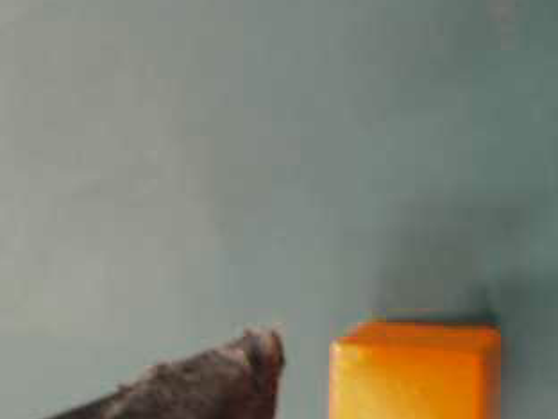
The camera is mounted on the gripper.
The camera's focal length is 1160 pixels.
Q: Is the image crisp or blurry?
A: Blurry and low-resolution
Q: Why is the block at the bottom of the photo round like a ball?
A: It isn't round; the block has flat faces and straight edges.
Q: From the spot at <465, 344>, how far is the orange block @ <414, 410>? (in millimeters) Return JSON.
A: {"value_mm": 13}
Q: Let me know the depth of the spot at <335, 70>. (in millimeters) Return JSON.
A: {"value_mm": 204}
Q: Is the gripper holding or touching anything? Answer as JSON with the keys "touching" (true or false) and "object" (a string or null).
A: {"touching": false, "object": null}
